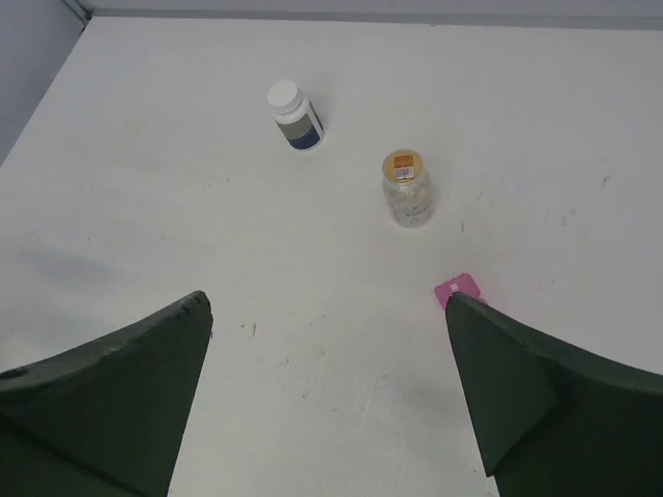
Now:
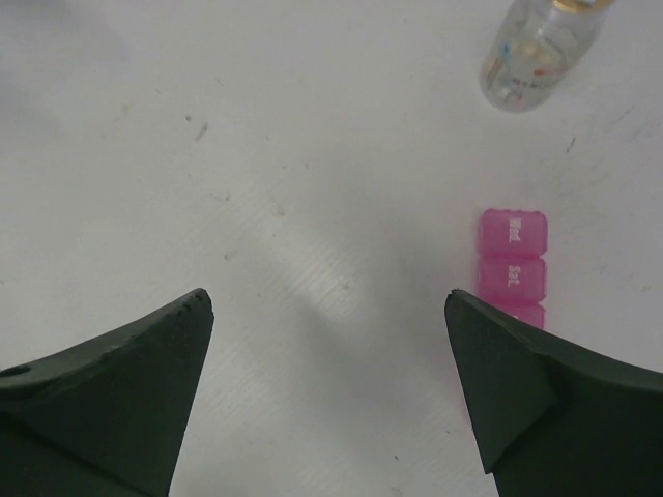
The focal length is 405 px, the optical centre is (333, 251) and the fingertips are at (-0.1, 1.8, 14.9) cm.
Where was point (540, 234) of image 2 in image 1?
[470, 286]
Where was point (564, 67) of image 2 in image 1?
[428, 195]
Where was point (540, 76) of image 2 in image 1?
[417, 208]
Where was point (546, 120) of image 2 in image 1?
[441, 220]
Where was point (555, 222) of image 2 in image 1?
[478, 273]
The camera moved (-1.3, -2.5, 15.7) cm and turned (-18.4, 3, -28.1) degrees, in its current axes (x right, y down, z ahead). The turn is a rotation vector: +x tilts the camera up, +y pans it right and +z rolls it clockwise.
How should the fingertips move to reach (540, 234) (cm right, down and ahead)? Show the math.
Same point in image 1: (470, 286)
Lens distortion: small
Corrected for the turn = (470, 286) rotated by (18.4, -3, 28.1) degrees = (446, 215)
Disparity in x = 446 - 540 = -94 px
Pixels from centre = 446 - 333 = 113 px
Depth = (focal length × move right - pixels from centre × move ahead) / disparity = (405 × (-1.3) - 113 × 15.7) / (-94) = (-526.5 - 1774.1) / (-94) = -2300.6 / (-94) = 24.5 cm
Right of the camera ≈ 12.7 cm
Down from the camera ≈ -1.0 cm
Offset = (right, down, depth) - fingertips = (12.7, -1.0, 24.5) - (-0.1, 1.8, 14.9) = (12.8, -2.8, 9.6) cm
Is that point where the fingertips would close? no
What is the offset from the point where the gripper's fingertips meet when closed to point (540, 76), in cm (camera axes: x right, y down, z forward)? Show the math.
Same point in image 1: (417, 208)
Lens distortion: small
Corrected for the turn = (417, 208) rotated by (18.4, -3, 28.1) degrees = (445, 118)
Disparity in x = 445 - 540 = -95 px
Pixels from centre = 445 - 333 = 112 px
Depth = (focal length × move right - pixels from centre × move ahead) / disparity = (405 × (-1.3) - 112 × 15.7) / (-95) = (-526.5 - 1758.4) / (-95) = -2284.9 / (-95) = 24.1 cm
Right of the camera ≈ 12.5 cm
Down from the camera ≈ -10.6 cm
Offset = (right, down, depth) - fingertips = (12.5, -10.6, 24.1) - (-0.1, 1.8, 14.9) = (12.6, -12.4, 9.2) cm
Is that point where the fingertips would close? no
